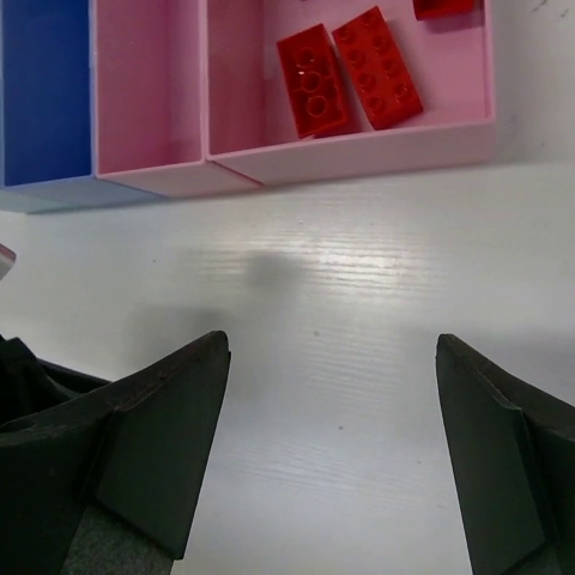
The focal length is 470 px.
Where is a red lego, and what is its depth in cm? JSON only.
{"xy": [379, 74], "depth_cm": 27.4}
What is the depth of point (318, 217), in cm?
30.8
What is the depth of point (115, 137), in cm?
28.2
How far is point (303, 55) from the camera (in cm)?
28.5
